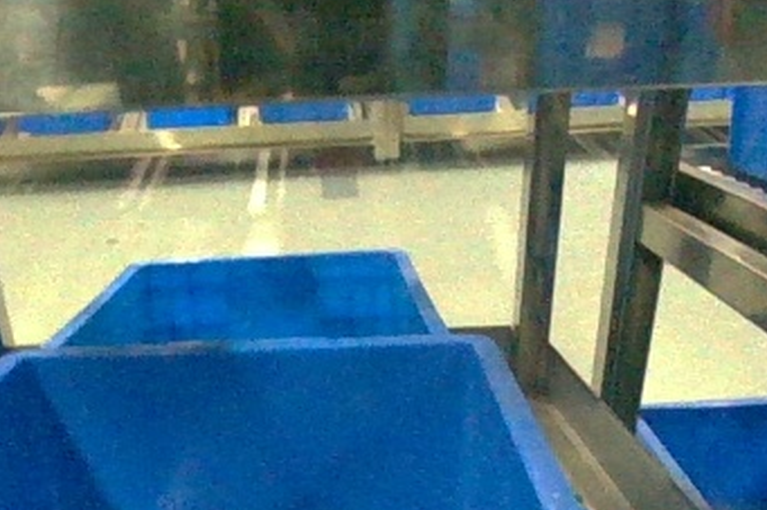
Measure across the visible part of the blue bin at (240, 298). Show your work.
Physical size ~ 33.3 cm
Edge pixels: (91, 304), (426, 292)
Apparent size = sqrt((426 - 91)**2 + (304 - 292)**2) = 335 px
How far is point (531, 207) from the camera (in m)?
1.03
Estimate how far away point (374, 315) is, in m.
1.11
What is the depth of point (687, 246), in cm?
87.5
